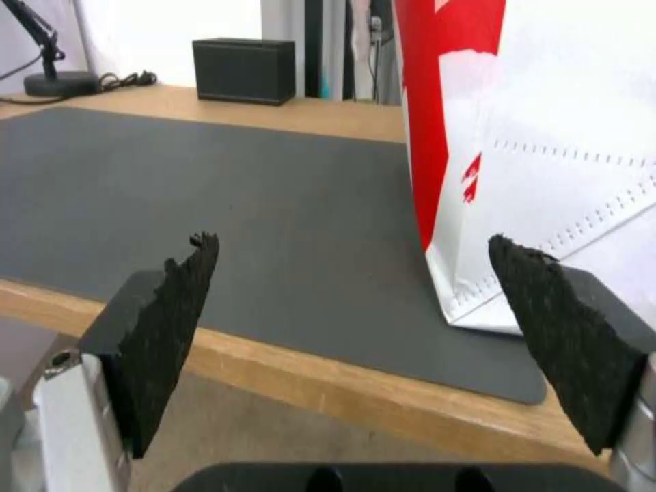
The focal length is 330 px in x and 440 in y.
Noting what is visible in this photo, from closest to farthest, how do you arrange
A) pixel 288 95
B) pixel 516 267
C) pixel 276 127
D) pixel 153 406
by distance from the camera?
1. pixel 153 406
2. pixel 516 267
3. pixel 276 127
4. pixel 288 95

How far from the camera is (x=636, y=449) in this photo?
76mm

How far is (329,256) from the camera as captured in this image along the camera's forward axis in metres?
0.305

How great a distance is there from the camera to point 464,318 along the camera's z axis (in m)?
0.234

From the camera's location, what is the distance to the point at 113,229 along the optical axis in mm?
322

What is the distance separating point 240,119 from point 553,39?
1.828 feet

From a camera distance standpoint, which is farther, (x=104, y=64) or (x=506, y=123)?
(x=104, y=64)

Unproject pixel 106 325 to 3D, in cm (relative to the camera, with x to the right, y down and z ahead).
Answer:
(-5.3, 1.4, 7.9)

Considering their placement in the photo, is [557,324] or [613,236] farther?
[613,236]

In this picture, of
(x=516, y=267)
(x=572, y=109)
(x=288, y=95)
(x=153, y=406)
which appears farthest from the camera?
(x=288, y=95)

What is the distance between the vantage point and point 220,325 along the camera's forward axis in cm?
23.8

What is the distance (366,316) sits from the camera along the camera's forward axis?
250 mm

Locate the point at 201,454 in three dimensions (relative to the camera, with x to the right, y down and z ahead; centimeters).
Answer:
(-41.9, 51.7, 110.0)

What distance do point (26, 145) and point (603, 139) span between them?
0.649 metres

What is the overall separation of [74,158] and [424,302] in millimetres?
466

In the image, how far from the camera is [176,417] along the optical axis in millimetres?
1195

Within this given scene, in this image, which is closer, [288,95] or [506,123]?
[506,123]

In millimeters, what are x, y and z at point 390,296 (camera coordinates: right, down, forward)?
(49, 31, 268)

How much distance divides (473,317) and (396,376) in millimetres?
64

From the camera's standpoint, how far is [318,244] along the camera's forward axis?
1.048 ft

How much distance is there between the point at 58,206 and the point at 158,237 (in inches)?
5.16

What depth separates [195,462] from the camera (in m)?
1.076

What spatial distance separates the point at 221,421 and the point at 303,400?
43.41 inches
